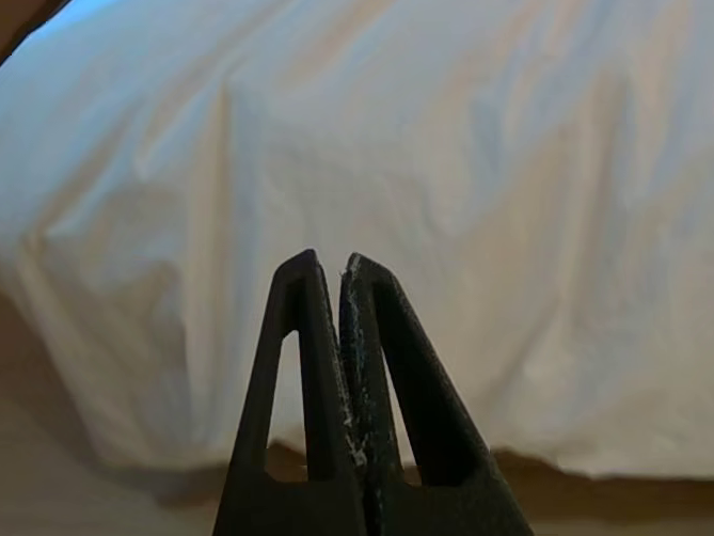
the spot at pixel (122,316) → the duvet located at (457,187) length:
315 millimeters
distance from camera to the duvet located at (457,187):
546 millimeters
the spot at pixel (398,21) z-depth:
593 millimeters
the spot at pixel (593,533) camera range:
934 millimeters
